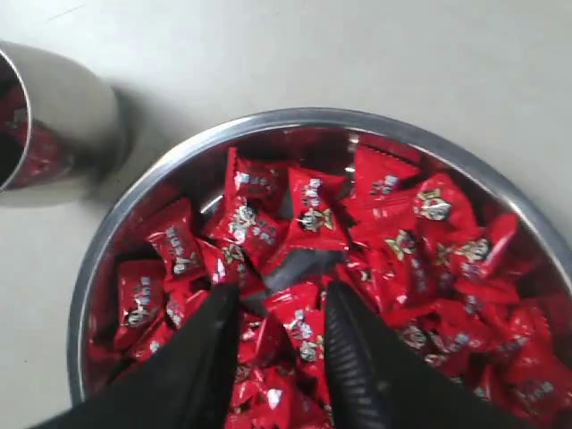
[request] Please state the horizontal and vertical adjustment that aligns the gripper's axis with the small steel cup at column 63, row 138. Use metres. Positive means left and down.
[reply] [+0.087, -0.032]
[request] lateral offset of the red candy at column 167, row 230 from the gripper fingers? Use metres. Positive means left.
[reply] +0.054
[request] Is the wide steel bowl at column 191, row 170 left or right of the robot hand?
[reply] left
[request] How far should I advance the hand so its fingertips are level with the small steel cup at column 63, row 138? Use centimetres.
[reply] 7.4
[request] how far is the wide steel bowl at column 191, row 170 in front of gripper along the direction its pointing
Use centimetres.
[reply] 8.9
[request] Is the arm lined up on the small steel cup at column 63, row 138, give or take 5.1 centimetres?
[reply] No
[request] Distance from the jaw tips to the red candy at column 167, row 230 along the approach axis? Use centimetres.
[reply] 9.2
